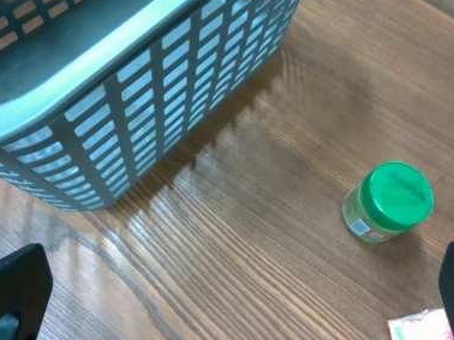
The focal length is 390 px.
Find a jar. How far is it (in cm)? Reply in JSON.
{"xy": [388, 203], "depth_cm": 37.4}
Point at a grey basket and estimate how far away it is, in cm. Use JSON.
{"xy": [69, 28], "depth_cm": 50.6}
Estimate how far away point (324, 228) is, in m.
0.44
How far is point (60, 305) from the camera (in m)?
0.37
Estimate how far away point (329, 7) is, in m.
0.62
